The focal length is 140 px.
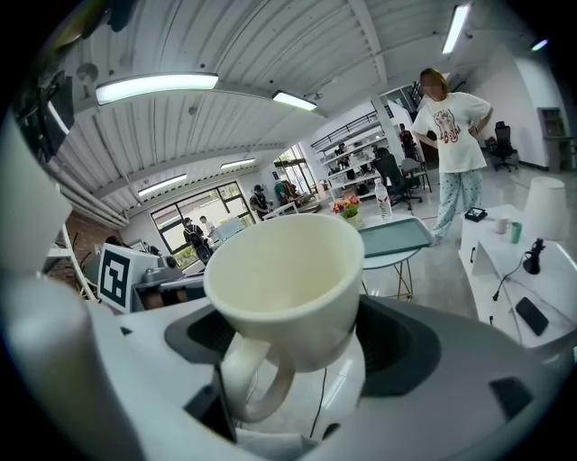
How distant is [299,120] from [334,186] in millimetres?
2104

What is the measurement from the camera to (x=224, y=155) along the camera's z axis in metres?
3.08

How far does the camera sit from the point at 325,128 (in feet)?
13.66

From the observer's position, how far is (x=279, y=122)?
2865mm

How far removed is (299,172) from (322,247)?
18.255 ft

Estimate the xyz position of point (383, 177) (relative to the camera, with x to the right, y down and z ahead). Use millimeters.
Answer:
(1606, -923, 2053)

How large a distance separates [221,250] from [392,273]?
1514 millimetres

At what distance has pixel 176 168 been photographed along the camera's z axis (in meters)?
2.48

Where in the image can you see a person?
(449, 135)

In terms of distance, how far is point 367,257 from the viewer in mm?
467

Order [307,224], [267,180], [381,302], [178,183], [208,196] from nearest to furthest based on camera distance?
[381,302] → [307,224] → [178,183] → [208,196] → [267,180]

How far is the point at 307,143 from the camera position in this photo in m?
4.60

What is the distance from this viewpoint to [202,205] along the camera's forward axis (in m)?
4.15

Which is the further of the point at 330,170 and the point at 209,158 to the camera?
the point at 330,170

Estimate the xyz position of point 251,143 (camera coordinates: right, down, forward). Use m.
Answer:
(-1.189, -2.508, 3.471)

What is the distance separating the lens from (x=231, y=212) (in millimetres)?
4855

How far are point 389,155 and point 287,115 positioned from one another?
240.7cm

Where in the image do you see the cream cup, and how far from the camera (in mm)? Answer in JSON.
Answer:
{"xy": [283, 279], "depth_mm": 106}

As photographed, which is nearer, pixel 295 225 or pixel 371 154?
pixel 295 225
